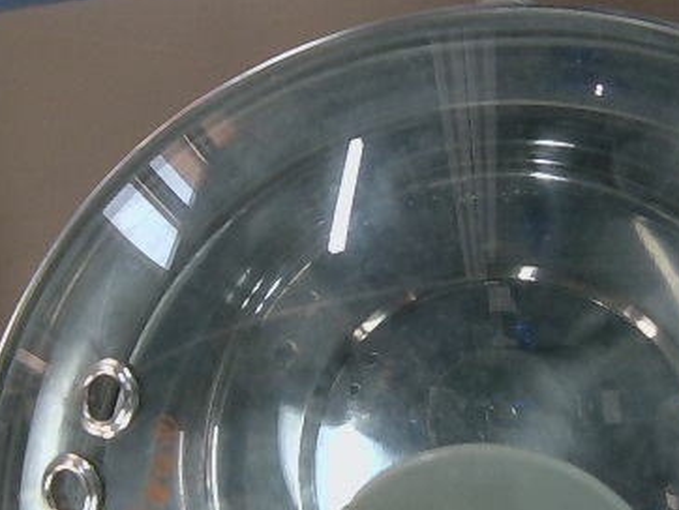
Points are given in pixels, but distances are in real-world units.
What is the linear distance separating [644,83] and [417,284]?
0.098m

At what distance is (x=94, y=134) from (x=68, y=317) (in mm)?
153

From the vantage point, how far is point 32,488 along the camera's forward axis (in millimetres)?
210

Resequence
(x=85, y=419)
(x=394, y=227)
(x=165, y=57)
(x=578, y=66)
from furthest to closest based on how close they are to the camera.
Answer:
1. (x=165, y=57)
2. (x=394, y=227)
3. (x=85, y=419)
4. (x=578, y=66)

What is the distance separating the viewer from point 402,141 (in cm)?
22.1

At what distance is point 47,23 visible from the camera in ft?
1.146

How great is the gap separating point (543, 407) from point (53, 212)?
7.99 inches

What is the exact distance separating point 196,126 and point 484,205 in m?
0.087

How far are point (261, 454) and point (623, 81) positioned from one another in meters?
0.152

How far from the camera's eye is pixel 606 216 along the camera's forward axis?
24.2 centimetres

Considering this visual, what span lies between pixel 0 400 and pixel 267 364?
0.258 ft

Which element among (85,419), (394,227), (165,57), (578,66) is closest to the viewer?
(578,66)

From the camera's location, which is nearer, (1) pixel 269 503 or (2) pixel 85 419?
(2) pixel 85 419

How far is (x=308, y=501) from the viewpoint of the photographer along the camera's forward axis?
0.885ft

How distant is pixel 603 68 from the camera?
0.193 m

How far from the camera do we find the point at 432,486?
6.06 inches

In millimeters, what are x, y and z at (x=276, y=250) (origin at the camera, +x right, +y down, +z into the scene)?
(-17, -1, 239)

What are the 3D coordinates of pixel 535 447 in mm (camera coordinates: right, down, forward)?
(62, 60, 266)

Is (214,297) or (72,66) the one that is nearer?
(214,297)

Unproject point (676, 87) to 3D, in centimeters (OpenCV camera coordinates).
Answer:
(7.5, -3.7, 18.8)

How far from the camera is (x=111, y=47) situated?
1.129 feet

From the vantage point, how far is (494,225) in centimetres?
25.2
